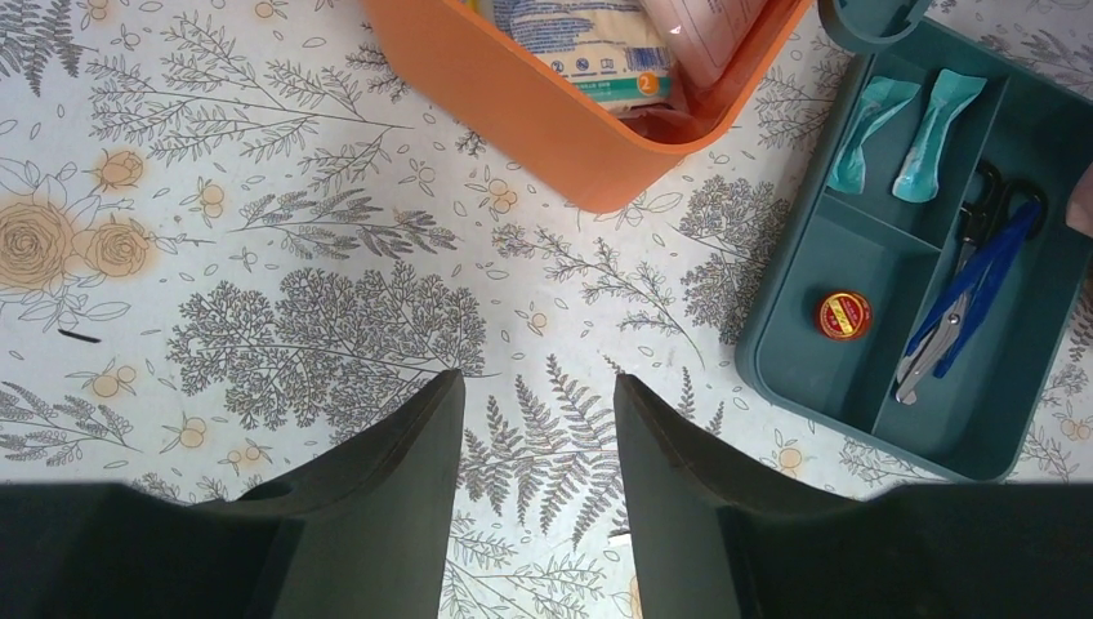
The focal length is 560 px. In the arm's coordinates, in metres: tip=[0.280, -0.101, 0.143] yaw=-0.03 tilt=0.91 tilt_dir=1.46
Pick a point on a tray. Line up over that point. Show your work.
Tray: at (870, 244)
Where the gripper would land: (515, 361)
Gap right in the picture ≈ 0.196 m
Gap up in the picture ≈ 0.066 m
Picture right, in the arm's axes = (cos(yaw), sin(yaw)) = (cos(-0.03), sin(-0.03)) = (1.000, -0.030)
Picture up, in the arm's axes = (-sin(yaw), cos(yaw)) = (0.030, 1.000)
Move = gap right × picture right + gap up × picture up = 0.196 × (1.000, -0.030) + 0.066 × (0.030, 1.000) = (0.198, 0.060) m
New position = tip + move = (0.280, -0.101) + (0.198, 0.060) = (0.478, -0.041) m
Distance to move = √(0.198² + 0.060²) = 0.207 m
Already lined up (within 0.02 m)? 0.207 ≥ 0.02, so no
